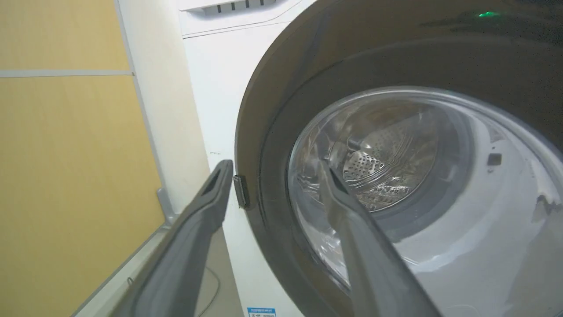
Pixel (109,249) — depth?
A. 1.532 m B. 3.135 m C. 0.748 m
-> C
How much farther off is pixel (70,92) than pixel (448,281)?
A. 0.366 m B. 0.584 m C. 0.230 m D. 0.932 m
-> C
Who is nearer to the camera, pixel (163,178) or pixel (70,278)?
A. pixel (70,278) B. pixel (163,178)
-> A
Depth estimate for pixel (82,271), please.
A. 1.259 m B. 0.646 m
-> B
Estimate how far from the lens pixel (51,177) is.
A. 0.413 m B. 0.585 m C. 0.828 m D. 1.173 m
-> B
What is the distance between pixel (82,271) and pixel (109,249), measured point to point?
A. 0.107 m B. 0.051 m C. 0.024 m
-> A
